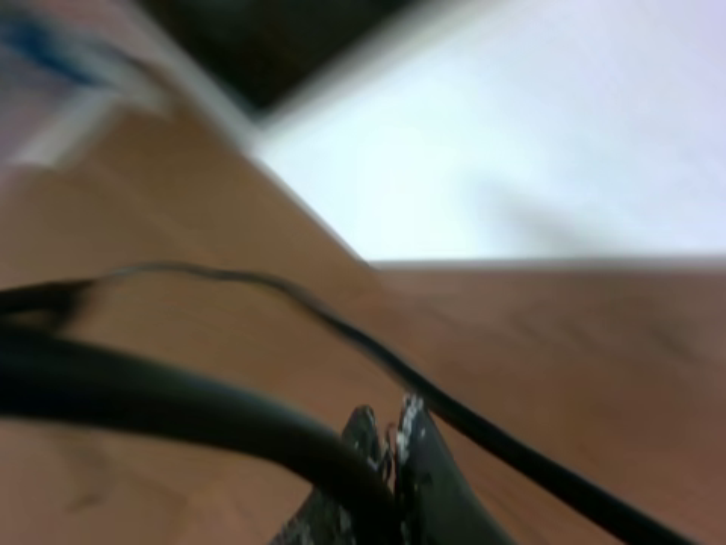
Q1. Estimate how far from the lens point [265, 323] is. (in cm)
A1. 103.7

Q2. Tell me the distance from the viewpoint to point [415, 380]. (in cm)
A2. 77.1

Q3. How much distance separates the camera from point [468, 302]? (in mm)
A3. 810

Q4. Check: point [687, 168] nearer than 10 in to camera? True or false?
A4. False

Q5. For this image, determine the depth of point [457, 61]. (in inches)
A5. 20.4

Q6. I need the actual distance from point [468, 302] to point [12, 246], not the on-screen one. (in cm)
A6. 77.8

